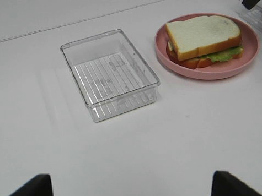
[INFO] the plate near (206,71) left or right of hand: right
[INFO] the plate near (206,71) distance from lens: 50.4 centimeters
